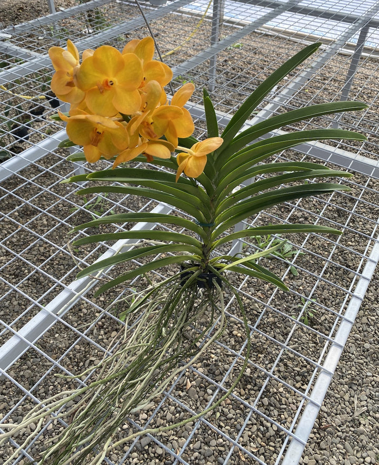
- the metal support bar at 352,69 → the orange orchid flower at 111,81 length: 1.348 m
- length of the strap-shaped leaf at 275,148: 0.252 m
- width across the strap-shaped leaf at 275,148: 0.027 m
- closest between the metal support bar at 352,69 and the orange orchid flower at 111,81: the orange orchid flower
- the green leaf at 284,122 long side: 0.271 m
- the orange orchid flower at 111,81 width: 0.084 m
